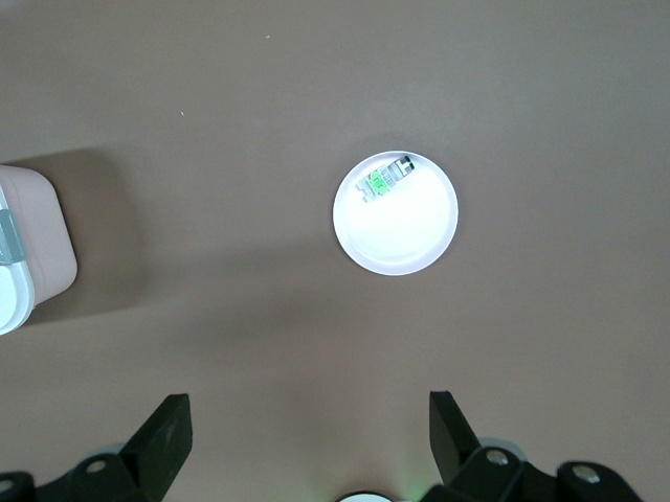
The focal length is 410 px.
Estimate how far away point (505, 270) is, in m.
0.625
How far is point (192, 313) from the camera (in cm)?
65.2
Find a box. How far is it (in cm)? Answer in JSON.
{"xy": [30, 252], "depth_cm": 52.6}
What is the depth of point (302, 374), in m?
0.666
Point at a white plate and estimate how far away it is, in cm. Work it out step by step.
Pixel: (403, 235)
Endpoints: (332, 213), (458, 213)
Size in pixels = 458 − 332 = 126 px
Real size ≈ 18.5 cm
Depth = focal length × real size ÷ size in pixels = 410 × 18.5 ÷ 126 = 60.2 cm
